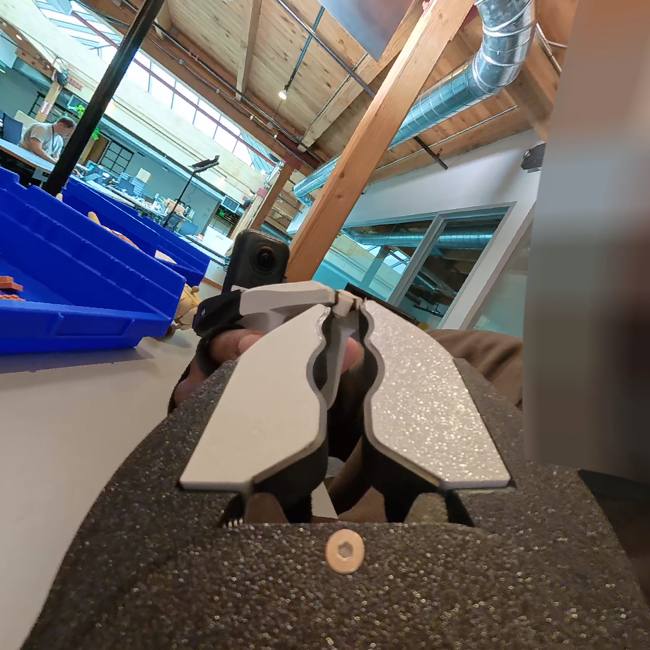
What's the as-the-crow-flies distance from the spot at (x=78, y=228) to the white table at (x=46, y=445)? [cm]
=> 32.8 cm
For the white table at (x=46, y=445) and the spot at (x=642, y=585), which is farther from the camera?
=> the white table at (x=46, y=445)
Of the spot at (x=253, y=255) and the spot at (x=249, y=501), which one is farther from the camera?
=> the spot at (x=253, y=255)
